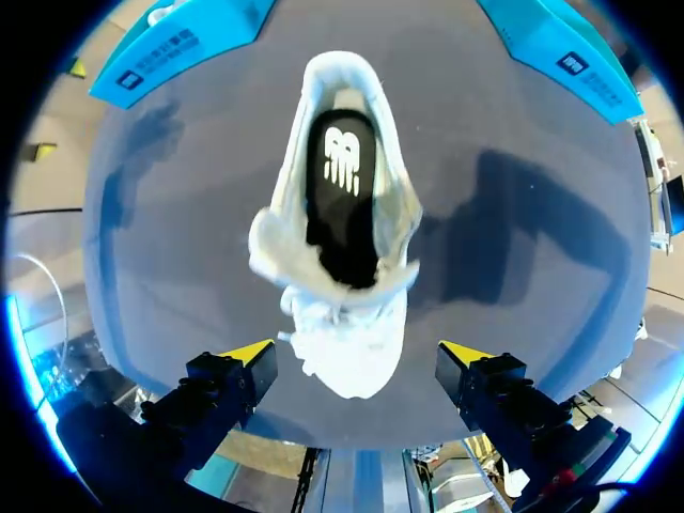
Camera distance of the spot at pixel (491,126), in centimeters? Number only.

20.1

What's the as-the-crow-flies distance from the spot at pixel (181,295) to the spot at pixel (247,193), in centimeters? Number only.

17.2

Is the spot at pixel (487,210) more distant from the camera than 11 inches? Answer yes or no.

No

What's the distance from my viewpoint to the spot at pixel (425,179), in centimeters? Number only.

21.4

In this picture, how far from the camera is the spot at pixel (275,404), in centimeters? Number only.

25.5

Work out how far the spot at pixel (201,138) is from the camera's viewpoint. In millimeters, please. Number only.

209

